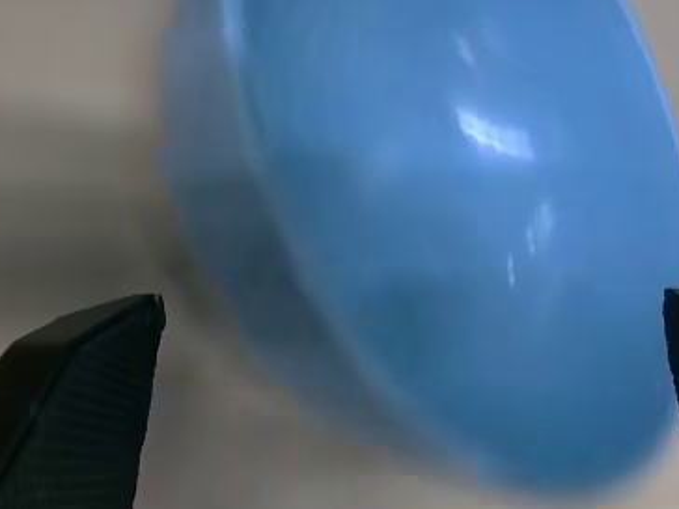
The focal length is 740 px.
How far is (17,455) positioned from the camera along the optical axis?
0.207ft

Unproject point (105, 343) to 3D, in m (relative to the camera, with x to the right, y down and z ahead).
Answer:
(-0.026, 0.010, 0.082)

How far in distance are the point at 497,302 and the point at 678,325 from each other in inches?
4.22

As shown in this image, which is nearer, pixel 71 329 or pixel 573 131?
pixel 71 329

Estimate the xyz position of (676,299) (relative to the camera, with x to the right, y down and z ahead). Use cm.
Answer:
(4.6, 0.6, 10.0)

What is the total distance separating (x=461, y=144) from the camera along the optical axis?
0.209 meters

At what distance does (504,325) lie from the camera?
0.201m

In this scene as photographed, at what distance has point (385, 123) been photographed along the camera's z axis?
0.638ft

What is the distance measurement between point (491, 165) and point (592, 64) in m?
0.041

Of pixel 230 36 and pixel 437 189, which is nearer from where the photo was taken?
pixel 230 36

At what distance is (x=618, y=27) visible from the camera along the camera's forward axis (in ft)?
0.678

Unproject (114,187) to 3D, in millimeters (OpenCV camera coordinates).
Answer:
(-42, -12, 136)

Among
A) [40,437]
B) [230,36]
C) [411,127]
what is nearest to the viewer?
[40,437]

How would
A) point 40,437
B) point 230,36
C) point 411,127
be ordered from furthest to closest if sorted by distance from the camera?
point 411,127
point 230,36
point 40,437

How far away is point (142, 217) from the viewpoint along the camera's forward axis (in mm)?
138

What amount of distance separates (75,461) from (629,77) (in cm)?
19.0

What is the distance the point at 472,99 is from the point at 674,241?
0.228 ft

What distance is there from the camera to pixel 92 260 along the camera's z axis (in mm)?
129

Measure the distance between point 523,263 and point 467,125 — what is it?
43 millimetres

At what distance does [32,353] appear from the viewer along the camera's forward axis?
0.075 m

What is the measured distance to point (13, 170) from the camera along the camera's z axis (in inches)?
4.89

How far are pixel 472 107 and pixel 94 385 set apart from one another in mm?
157

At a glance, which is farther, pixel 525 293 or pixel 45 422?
pixel 525 293
